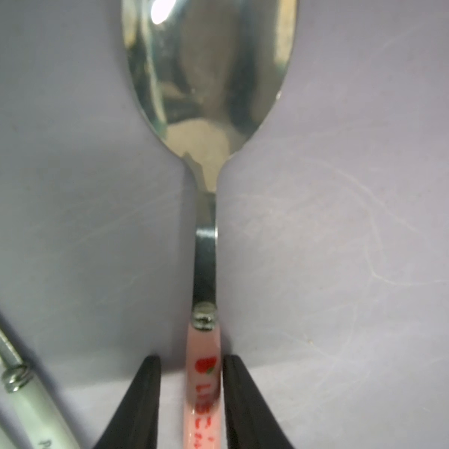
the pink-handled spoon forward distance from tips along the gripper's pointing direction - 0.006 metres.
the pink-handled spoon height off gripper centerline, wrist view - 0.089 metres up.
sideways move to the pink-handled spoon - 0.007 metres to the right.
